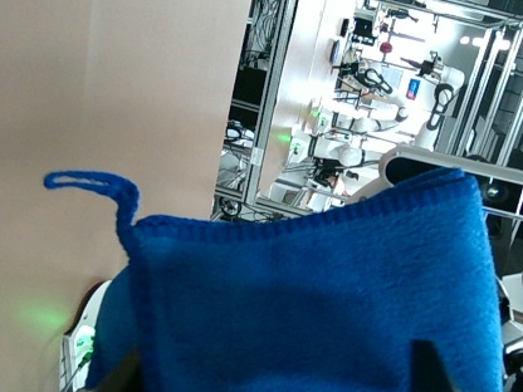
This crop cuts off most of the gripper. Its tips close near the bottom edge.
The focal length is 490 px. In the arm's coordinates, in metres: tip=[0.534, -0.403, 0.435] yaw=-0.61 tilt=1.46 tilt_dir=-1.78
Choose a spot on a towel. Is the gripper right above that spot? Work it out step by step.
Towel: at (272, 329)
Spot straight below the gripper: (103, 320)
Error right in the image ≈ 0.013 m
Error up in the image ≈ 0.018 m
Image right, in the arm's axes = (cos(yaw), sin(yaw)) = (cos(-0.61), sin(-0.61)) = (0.820, -0.573)
Image up, in the arm's axes = (-sin(yaw), cos(yaw)) = (0.573, 0.820)
Move = error right × image right + error up × image up = 0.013 × (0.820, -0.573) + 0.018 × (0.573, 0.820) = (0.021, 0.007) m
New position = tip + move = (0.534, -0.403) + (0.021, 0.007) = (0.555, -0.396) m
Length of the move = √(0.021² + 0.007²) = 0.022 m
Lined up (within 0.02 m)? 0.022 ≥ 0.02, so no
